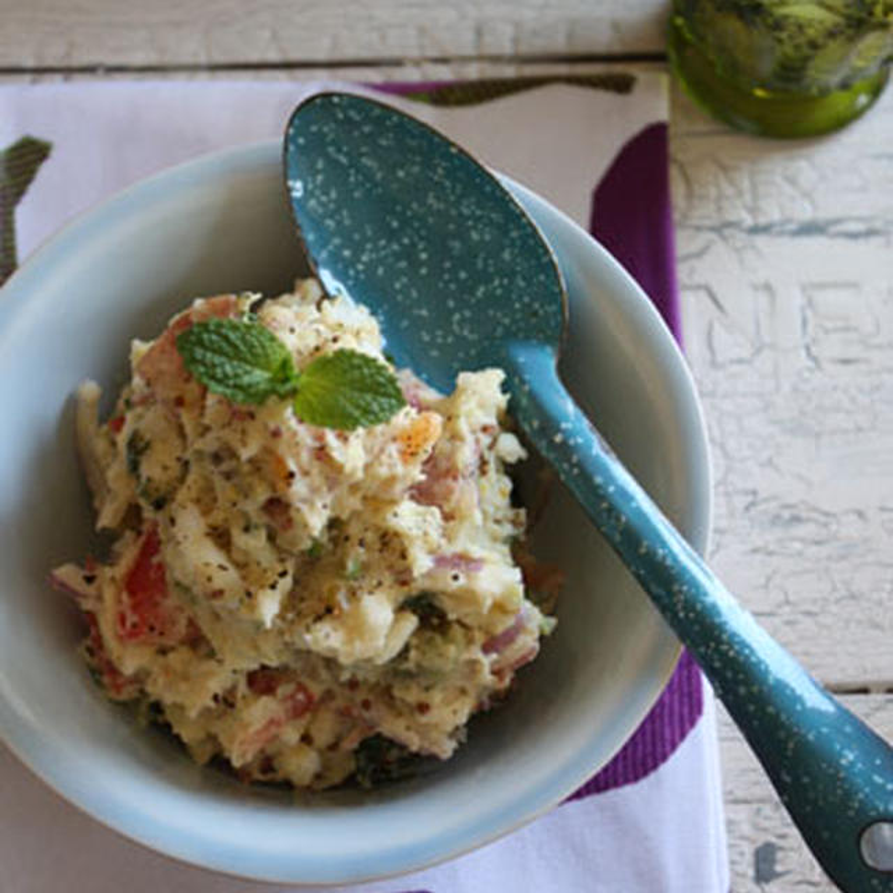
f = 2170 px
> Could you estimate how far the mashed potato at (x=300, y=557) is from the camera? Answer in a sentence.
The camera is 475 mm from the mashed potato at (x=300, y=557).
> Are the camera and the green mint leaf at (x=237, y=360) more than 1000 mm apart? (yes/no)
No
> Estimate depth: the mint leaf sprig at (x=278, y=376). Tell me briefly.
461 mm or so.
